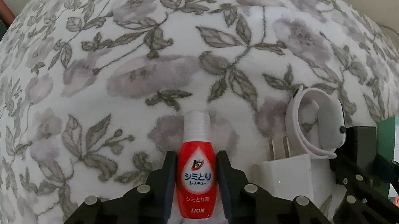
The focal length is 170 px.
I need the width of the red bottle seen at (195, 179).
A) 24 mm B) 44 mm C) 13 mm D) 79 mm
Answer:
A
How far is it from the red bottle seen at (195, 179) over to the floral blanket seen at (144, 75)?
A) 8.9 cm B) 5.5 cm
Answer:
A
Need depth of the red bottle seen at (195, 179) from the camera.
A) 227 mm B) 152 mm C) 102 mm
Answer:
C
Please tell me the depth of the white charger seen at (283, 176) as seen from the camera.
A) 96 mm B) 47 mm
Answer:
A
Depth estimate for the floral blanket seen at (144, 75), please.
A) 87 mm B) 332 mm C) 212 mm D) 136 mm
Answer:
D
